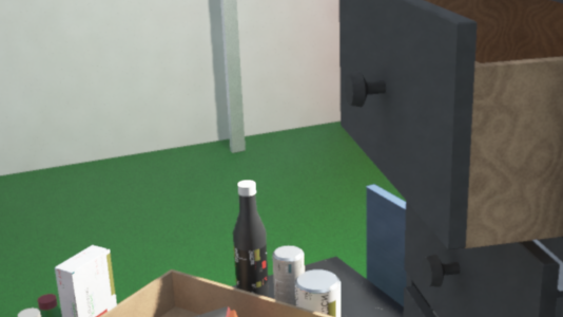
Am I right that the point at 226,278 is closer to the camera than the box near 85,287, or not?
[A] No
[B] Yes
[A] No
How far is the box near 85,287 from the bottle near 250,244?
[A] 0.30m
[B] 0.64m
[A] 0.30m
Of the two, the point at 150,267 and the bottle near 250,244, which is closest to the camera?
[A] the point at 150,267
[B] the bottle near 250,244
[B] the bottle near 250,244
